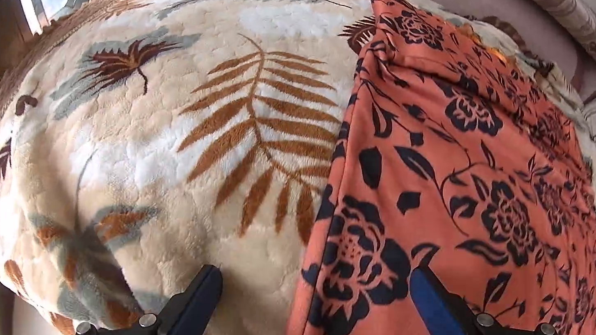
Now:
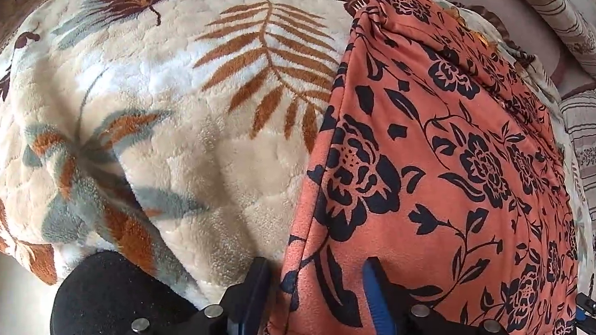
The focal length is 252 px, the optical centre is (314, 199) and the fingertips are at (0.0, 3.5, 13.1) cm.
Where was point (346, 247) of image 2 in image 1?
out of view
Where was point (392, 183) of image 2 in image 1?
[399, 268]
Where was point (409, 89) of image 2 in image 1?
[423, 141]
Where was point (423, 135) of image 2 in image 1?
[439, 197]
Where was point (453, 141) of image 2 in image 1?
[475, 197]
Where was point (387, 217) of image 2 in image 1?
[393, 306]
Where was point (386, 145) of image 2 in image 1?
[394, 224]
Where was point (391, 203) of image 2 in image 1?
[398, 291]
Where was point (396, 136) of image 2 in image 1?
[407, 209]
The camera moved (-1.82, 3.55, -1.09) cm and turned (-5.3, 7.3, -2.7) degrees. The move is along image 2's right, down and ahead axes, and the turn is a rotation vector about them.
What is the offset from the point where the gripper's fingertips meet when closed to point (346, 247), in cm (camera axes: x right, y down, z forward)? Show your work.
In image 1: out of view, so can't triangulate
Depth by eye ≈ 12.5 cm
Right of the camera = (x − centre x) × depth / focal length = (346 − 314) × 12.5 / 252 = 1.6 cm
Down from the camera = (y − centre y) × depth / focal length = (247 − 199) × 12.5 / 252 = 2.4 cm
From the fingertips = (right, down, depth) − fingertips = (1.6, 2.4, 12.5) − (0.0, 3.5, 13.1) = (1.6, -1.1, -0.6) cm
Would the fingertips close on that exact spot? maybe
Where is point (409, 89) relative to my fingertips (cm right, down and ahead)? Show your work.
In image 1: (423, 141)
Lens distortion: too large to triangulate
Depth by eye ≈ 17.6 cm
Right of the camera ≈ 7.6 cm
Down from the camera ≈ -8.7 cm
From the fingertips = (right, down, depth) − fingertips = (7.6, -8.7, 17.6) − (0.0, 3.5, 13.1) = (7.6, -12.2, 4.5) cm
Would the fingertips close on that exact spot? no
